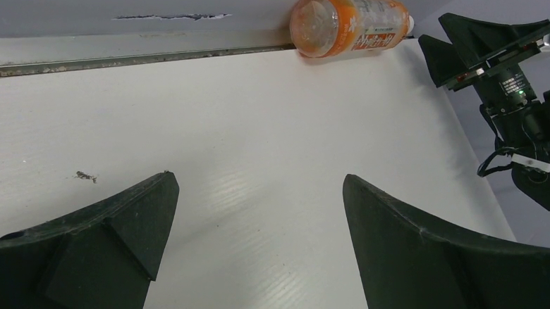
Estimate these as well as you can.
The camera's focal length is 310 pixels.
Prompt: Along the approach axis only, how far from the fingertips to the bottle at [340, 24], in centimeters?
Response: Approx. 19.9cm.

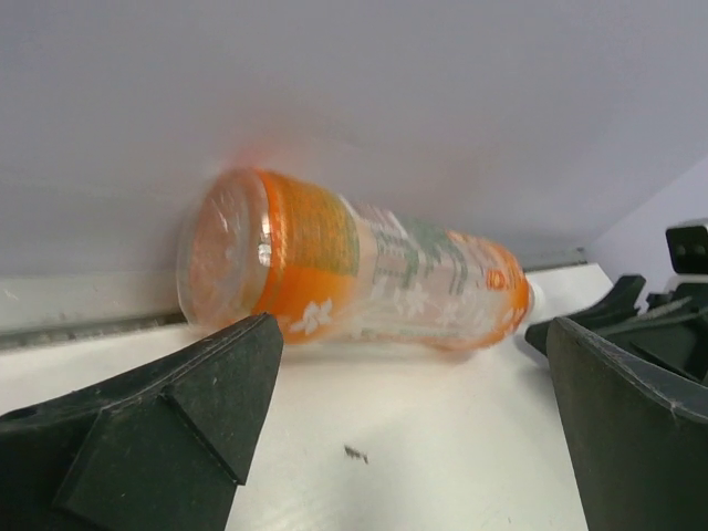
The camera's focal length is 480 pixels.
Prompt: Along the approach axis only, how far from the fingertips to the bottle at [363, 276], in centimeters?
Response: Approx. 3.1cm.

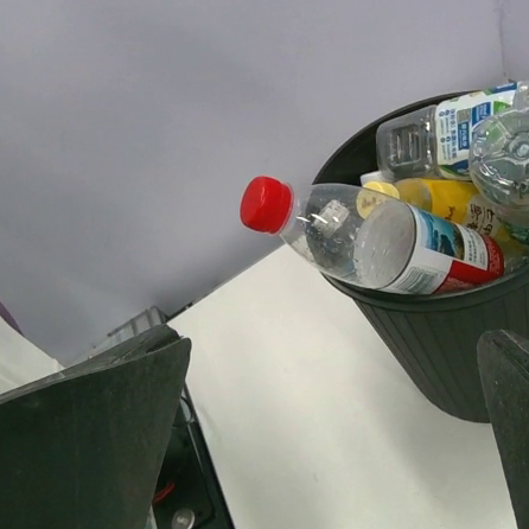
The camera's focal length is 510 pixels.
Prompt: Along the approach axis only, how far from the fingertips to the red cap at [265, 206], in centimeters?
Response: Approx. 12.9cm.

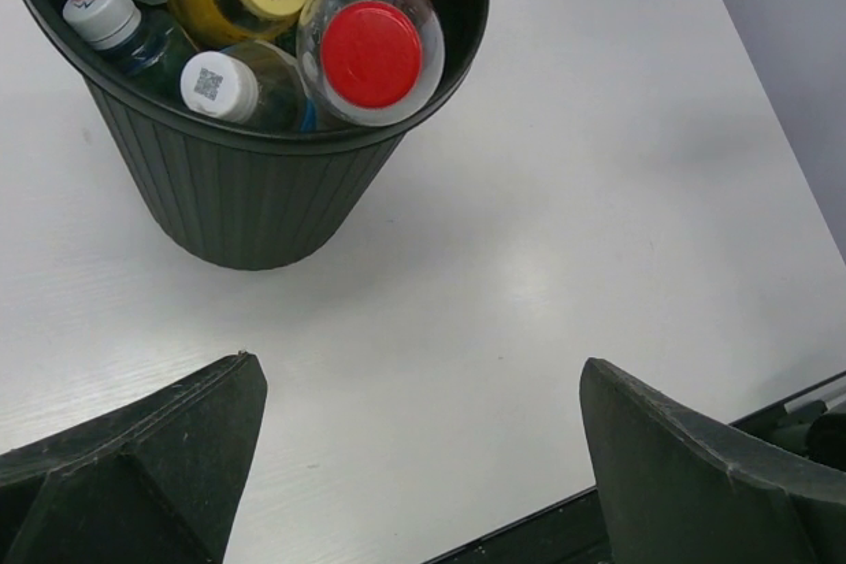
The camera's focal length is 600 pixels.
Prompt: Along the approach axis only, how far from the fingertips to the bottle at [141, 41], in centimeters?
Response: Approx. 20.8cm.

